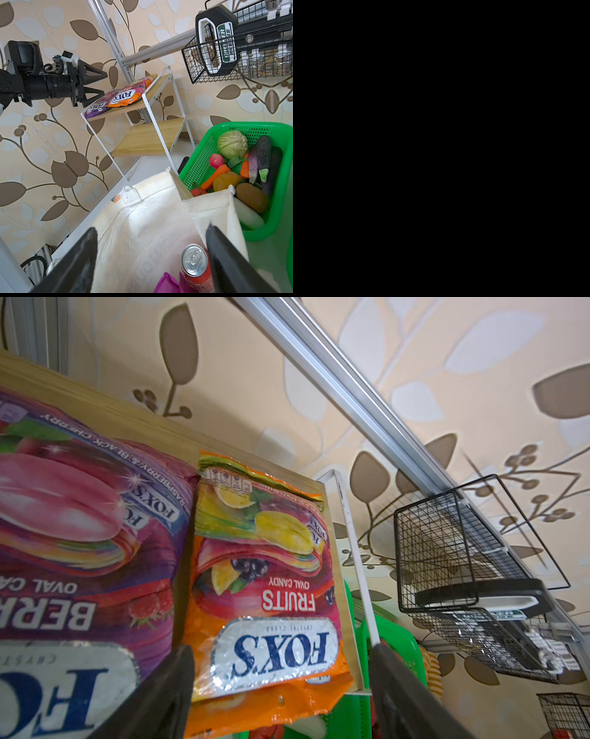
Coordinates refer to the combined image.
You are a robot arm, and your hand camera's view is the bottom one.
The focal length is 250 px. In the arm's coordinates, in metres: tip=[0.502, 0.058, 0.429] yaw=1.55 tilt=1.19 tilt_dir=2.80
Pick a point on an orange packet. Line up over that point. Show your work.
Orange packet: at (267, 603)
Where the gripper would land: (223, 670)
Offset right in the image ≈ 0.018 m
Offset up in the image ≈ 0.033 m
Image right, in the arm's axes = (cos(yaw), sin(yaw)) = (cos(1.55), sin(1.55)) = (0.021, 1.000)
Image up, in the arm's axes = (-sin(yaw), cos(yaw)) = (-1.000, 0.021)
Move = offset right × image right + offset up × image up = 0.018 × (0.021, 1.000) + 0.033 × (-1.000, 0.021) = (-0.033, 0.019) m
Goal = tip + move = (0.502, 0.058) + (-0.033, 0.019) = (0.469, 0.077) m
Length of the move = √((-0.033)² + 0.019²) = 0.038 m
Already lined up (within 0.02 m)? 0.038 ≥ 0.02, so no
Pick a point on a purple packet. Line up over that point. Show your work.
Purple packet: at (44, 526)
Where the gripper would land: (223, 670)
Offset right in the image ≈ -0.090 m
Offset up in the image ≈ 0.044 m
Image right, in the arm's axes = (cos(yaw), sin(yaw)) = (cos(1.55), sin(1.55)) = (0.021, 1.000)
Image up, in the arm's axes = (-sin(yaw), cos(yaw)) = (-1.000, 0.021)
Move = offset right × image right + offset up × image up = -0.090 × (0.021, 1.000) + 0.044 × (-1.000, 0.021) = (-0.046, -0.089) m
Goal = tip + move = (0.502, 0.058) + (-0.046, -0.089) = (0.456, -0.031) m
Length of the move = √((-0.046)² + (-0.089)²) = 0.100 m
Already lined up (within 0.02 m)? 0.100 ≥ 0.02, so no
